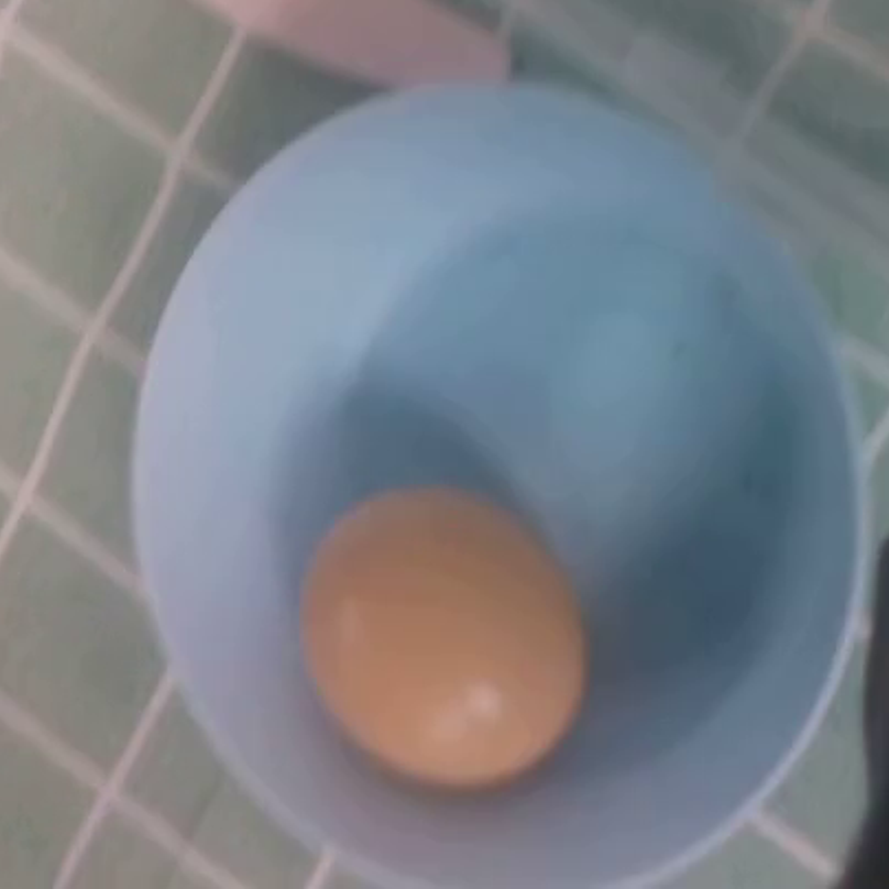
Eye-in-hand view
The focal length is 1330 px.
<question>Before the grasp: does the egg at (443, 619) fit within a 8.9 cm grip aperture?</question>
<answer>Yes.</answer>
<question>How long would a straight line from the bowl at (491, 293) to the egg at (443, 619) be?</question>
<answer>6.6 cm.</answer>
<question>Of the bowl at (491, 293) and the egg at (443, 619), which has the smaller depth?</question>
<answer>The egg.</answer>
